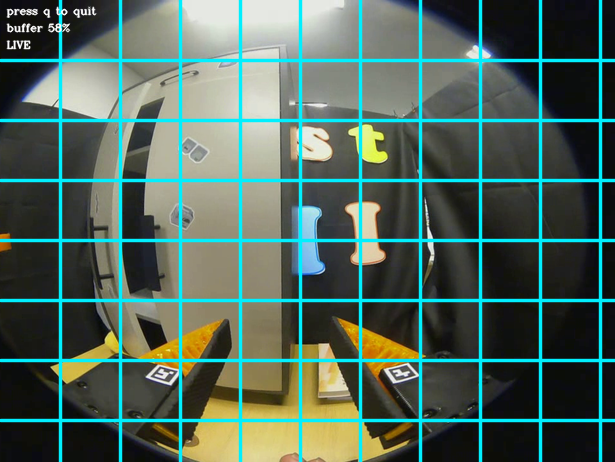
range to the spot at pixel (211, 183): 28 cm
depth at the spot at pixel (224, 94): 27 cm
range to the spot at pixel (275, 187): 29 cm
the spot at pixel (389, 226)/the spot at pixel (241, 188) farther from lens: the spot at pixel (389, 226)
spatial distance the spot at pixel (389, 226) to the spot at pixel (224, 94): 89 cm
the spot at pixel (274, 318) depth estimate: 31 cm
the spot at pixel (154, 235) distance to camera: 27 cm
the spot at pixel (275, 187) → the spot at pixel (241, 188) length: 5 cm
